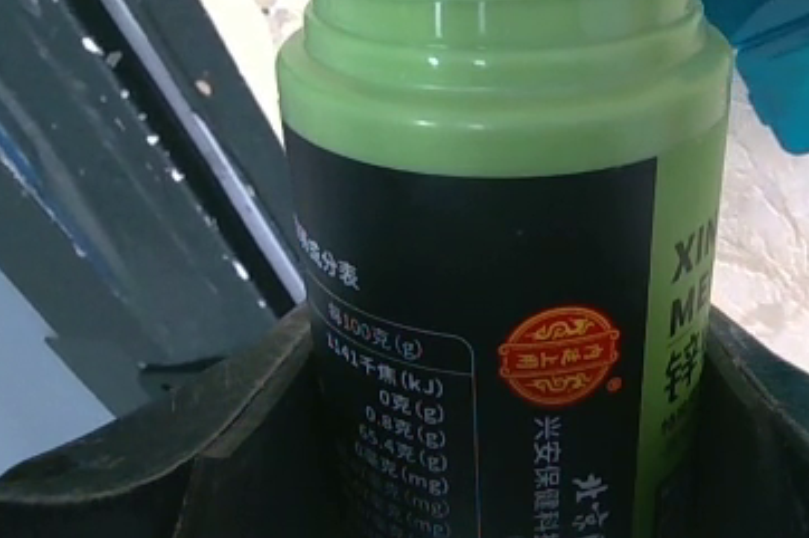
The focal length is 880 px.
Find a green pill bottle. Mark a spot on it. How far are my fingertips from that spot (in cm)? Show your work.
Where the fingertips would meet: pixel (514, 302), depth ≈ 14.9 cm
Green pill bottle: pixel (508, 88), depth ≈ 7.7 cm
Ahead = object depth − fingertip depth = 7.7 − 14.9 = -7.2 cm
Right of the fingertips ≈ 0.0 cm
Down from the fingertips ≈ -2.7 cm
Straight-line distance = √(ahead² + right² + down²) = √((-7.2)² + 0.0² + (-2.7)²) = 7.7 cm
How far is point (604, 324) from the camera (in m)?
0.09
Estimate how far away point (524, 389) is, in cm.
8.8
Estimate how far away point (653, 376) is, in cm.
9.4
